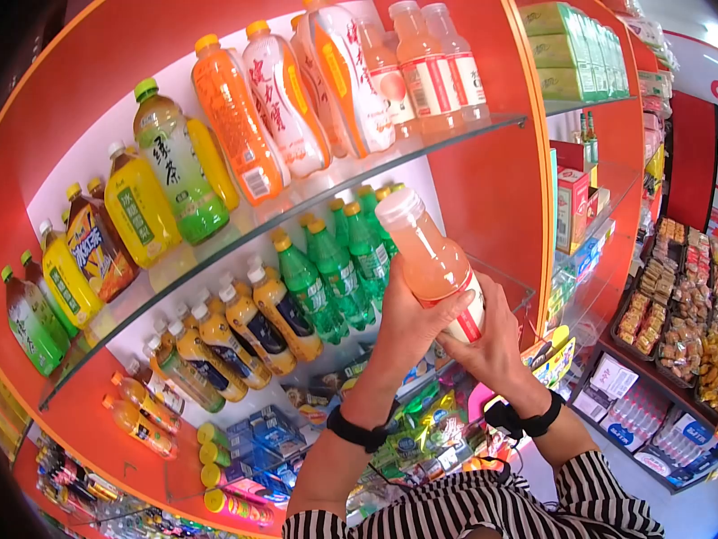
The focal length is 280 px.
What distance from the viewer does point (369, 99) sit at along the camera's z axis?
0.259 metres

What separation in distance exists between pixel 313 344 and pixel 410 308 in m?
0.317

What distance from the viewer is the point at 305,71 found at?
29.0 cm

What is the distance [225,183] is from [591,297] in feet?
5.088

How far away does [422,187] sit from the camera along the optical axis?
59.6 cm

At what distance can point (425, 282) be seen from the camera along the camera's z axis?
0.252m

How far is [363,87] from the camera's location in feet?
0.829

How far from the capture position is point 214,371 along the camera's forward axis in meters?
0.462

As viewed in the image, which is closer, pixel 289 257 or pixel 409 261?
pixel 409 261

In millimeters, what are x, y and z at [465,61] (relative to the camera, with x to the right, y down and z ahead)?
(142, -295, 285)

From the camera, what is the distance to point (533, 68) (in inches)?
9.73

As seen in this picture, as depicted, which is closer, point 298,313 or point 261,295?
point 261,295

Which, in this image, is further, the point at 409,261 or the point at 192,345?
the point at 192,345

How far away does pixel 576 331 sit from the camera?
117.8 centimetres

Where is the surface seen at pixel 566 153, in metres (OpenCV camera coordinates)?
(0.466, -0.273, 0.457)

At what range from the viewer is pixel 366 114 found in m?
0.263

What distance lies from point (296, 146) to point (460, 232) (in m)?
0.519

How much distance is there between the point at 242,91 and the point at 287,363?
476mm

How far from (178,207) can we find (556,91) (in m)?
0.694

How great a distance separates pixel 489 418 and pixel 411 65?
18.67 inches

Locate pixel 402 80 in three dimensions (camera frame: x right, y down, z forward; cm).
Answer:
(5.2, -25.5, 30.4)
